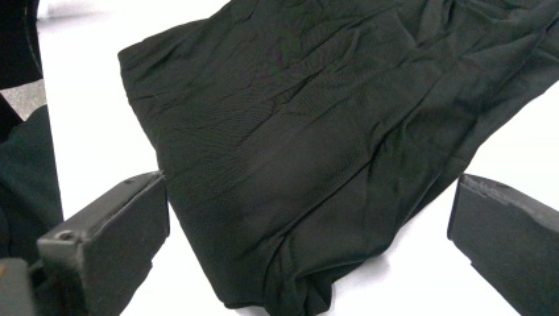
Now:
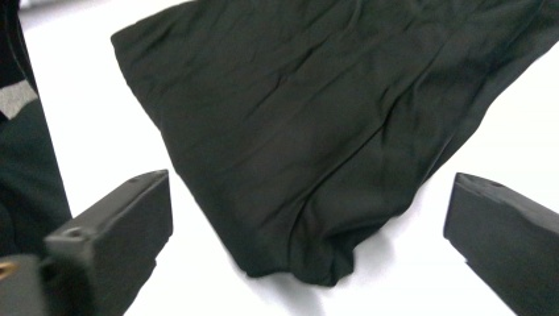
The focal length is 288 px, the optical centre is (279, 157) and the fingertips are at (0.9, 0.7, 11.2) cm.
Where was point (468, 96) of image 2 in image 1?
[457, 137]
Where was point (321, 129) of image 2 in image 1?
[308, 162]
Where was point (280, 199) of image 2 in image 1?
[260, 233]
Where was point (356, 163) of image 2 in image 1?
[340, 199]
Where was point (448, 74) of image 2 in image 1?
[438, 113]
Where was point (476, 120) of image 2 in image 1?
[464, 160]
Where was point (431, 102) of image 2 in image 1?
[419, 140]
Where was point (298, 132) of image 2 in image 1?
[286, 163]
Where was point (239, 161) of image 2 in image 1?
[226, 189]
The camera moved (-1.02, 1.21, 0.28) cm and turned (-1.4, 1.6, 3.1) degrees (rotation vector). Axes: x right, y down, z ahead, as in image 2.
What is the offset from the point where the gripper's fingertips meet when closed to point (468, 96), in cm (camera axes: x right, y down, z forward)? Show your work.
In image 1: (457, 137)
Lens distortion: small
With the camera's turn undone = (457, 137) rotated by (1.4, -1.6, -3.1) degrees = (445, 121)
Parallax in y = 121 - 96 = 25 px
Pixels from centre = 121 - 157 = -36 px
Depth = (focal length * move down - pixels from centre * move ahead) / parallax = (288 * 1.21 - (-36) * 0.28) / 25 = (348.48 - (-10.08)) / 25 = 358.56 / 25 = 14.3 cm
Right of the camera = (x - centre x) * depth / focal length = (468 - 279) * 14.3 / 288 = 9.4 cm
Down from the camera = (y - centre y) * depth / focal length = (96 - 157) * 14.3 / 288 = -3.0 cm
From the fingertips = (right, down, depth) - fingertips = (9.4, -3.0, 14.3) - (0.9, 0.7, 11.2) = (8.5, -3.7, 3.1) cm
Would closing now pinch that exact spot? no
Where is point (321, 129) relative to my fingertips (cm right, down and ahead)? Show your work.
In image 1: (308, 162)
Lens distortion: small
With the camera's turn undone = (308, 162) rotated by (1.4, -1.6, -3.1) degrees = (300, 154)
Parallax in y = 154 - 129 = 25 px
Pixels from centre = 154 - 157 = -3 px
Depth = (focal length * move down - pixels from centre * move ahead) / parallax = (288 * 1.21 - (-3) * 0.28) / 25 = (348.48 - (-0.84)) / 25 = 349.32 / 25 = 14.0 cm
Right of the camera = (x - centre x) * depth / focal length = (321 - 279) * 14.0 / 288 = 2.0 cm
Down from the camera = (y - centre y) * depth / focal length = (129 - 157) * 14.0 / 288 = -1.4 cm
From the fingertips = (right, down, depth) - fingertips = (2.0, -1.4, 14.0) - (0.9, 0.7, 11.2) = (1.1, -2.1, 2.8) cm
Would closing now pinch that exact spot? no
